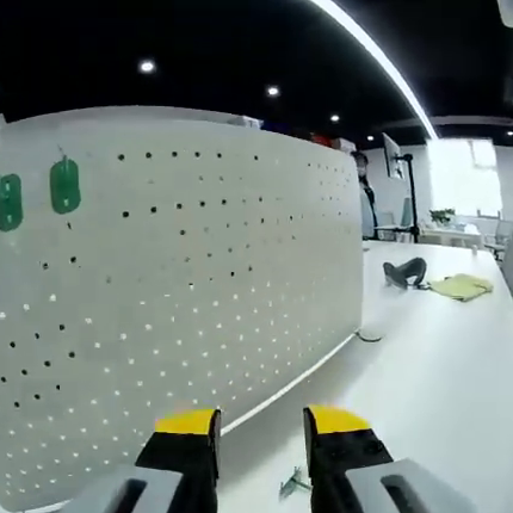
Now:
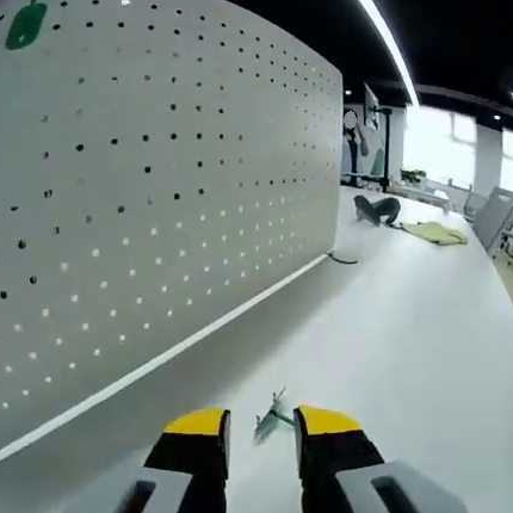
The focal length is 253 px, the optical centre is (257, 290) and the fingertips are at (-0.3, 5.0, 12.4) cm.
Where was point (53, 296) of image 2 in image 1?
[99, 390]
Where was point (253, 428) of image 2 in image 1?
[277, 492]
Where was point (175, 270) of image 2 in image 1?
[200, 368]
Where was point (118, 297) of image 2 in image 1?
[152, 392]
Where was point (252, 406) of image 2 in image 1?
[277, 475]
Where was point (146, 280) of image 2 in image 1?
[174, 379]
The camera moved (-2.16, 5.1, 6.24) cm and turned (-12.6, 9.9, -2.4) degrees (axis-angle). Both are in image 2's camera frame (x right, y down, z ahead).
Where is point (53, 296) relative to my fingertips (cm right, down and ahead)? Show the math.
Same point in image 1: (99, 390)
Lens distortion: too large to triangulate
Estimated depth ≈ 13.3 cm
Right of the camera ≈ -14.2 cm
Down from the camera ≈ 0.4 cm
Offset = (right, down, depth) - fingertips = (-14.2, 0.4, 13.3) - (-0.3, 5.0, 12.4) = (-13.9, -4.6, 0.9) cm
Between the fingers? no
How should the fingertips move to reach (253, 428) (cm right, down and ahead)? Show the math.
Same point in image 1: (277, 492)
Lens distortion: too large to triangulate
Estimated depth ≈ 17.4 cm
Right of the camera ≈ -0.3 cm
Down from the camera ≈ 10.6 cm
Offset = (right, down, depth) - fingertips = (-0.3, 10.6, 17.4) - (-0.3, 5.0, 12.4) = (0.0, 5.6, 5.0) cm
Between the fingers? no
